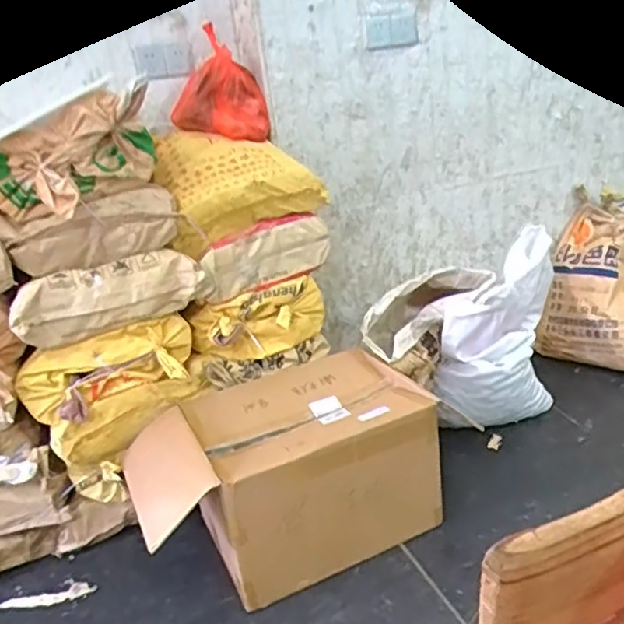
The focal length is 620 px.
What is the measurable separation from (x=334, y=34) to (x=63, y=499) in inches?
58.28

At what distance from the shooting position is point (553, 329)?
2.305 meters

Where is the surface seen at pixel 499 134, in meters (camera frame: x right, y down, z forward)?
(0.636, -0.599, 2.085)

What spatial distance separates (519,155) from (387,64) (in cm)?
63.3

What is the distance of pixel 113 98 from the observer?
1.230 m

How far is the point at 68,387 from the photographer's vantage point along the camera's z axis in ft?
5.071

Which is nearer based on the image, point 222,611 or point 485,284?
point 222,611

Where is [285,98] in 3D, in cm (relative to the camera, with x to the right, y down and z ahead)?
(-7.1, -58.4, 168.5)

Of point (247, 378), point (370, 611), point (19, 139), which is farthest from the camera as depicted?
point (247, 378)

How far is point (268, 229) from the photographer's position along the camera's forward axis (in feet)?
5.219

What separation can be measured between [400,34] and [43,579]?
183.7cm

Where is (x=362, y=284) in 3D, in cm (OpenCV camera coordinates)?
(17.4, -9.6, 213.7)

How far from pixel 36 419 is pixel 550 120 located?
1.888 metres

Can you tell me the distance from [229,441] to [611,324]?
4.717 feet

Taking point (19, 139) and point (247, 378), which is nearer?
point (19, 139)

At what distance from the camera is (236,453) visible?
1489mm

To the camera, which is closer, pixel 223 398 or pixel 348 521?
pixel 348 521

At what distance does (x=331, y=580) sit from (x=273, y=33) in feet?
4.568

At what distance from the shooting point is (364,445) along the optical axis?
1.427m

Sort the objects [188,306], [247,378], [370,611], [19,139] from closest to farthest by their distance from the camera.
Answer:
[19,139] → [370,611] → [188,306] → [247,378]

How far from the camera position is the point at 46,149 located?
48.12 inches

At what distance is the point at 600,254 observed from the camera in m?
2.186

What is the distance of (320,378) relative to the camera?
1728 mm
